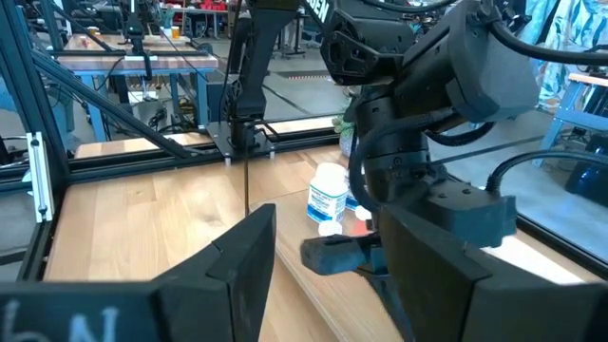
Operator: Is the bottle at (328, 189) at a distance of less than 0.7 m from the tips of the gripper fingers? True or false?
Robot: True.
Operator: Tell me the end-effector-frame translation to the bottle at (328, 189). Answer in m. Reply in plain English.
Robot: In the tool frame, the offset from the fingertips to the bottle at (328, 189) is 0.022 m right, 0.119 m down and 0.290 m forward.
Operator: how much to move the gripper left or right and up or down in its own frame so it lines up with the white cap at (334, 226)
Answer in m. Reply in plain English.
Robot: Aligning the claw with the white cap at (334, 226) in the end effector's frame takes 0.033 m right and 0.174 m down.
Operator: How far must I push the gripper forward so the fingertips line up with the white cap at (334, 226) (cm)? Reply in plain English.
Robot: Depth-wise, along the approach, the white cap at (334, 226) lies in front of the fingers by 28.3 cm.
